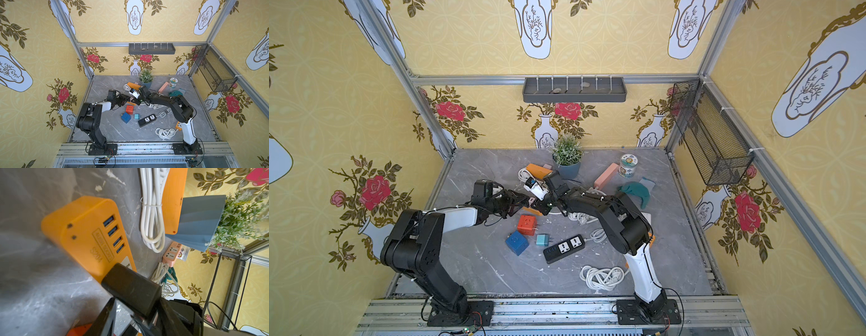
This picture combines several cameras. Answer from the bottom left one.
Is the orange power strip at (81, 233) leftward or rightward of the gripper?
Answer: left
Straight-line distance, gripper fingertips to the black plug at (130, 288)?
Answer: 23 mm
